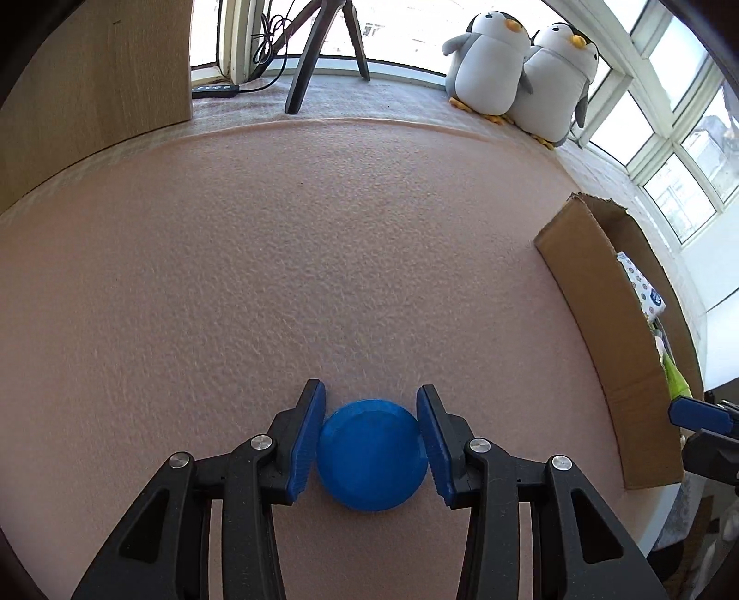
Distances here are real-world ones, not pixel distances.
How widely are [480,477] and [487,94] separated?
49.6cm

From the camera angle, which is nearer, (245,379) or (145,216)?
(245,379)

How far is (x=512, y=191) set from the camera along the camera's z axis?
25.7 cm

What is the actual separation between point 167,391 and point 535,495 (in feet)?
0.503

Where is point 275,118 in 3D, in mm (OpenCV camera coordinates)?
(-96, -195, 222)

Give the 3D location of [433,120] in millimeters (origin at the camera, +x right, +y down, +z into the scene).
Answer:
(78, -250, 298)

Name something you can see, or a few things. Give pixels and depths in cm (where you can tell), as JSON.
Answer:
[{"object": "box", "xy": [596, 295], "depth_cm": 17.0}, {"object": "round blue disc", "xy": [372, 454], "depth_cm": 10.8}, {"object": "cabled controller", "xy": [214, 90]}]

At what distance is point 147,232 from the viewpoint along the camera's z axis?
13.7cm

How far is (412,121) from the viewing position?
27.4cm

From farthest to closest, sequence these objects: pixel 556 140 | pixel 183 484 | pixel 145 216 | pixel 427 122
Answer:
pixel 556 140 → pixel 427 122 → pixel 145 216 → pixel 183 484

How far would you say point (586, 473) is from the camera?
137 millimetres

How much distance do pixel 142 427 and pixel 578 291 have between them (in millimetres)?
301

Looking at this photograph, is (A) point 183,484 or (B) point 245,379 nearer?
(A) point 183,484

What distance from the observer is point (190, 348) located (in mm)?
118

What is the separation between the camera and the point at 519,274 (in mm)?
197

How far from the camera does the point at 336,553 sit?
0.094 meters

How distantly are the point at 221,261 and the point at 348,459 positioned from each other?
0.122 meters

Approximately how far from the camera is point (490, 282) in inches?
7.25
